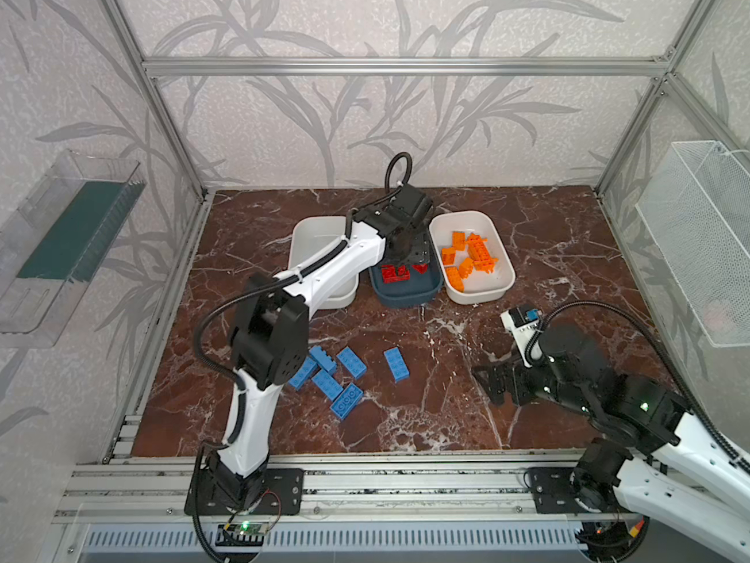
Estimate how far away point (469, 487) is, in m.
0.763
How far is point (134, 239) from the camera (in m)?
0.971
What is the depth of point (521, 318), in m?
0.656
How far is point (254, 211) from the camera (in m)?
1.187
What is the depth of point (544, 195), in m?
1.225
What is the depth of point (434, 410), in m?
0.844
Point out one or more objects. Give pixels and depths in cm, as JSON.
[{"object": "orange lego chassis plate", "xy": [479, 253], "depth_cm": 103.5}, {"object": "blue brick upside down", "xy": [344, 403], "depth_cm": 83.5}, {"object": "green circuit board", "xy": [245, 532], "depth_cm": 72.0}]
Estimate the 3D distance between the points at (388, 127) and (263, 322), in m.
0.701
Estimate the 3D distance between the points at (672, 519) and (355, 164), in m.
0.979
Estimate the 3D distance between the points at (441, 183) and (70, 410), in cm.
100.8
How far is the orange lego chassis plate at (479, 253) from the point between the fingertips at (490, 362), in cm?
33.7
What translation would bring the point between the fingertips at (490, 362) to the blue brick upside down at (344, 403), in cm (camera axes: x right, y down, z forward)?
-26.7, 10.8, 8.3
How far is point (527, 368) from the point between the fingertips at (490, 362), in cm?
10.4
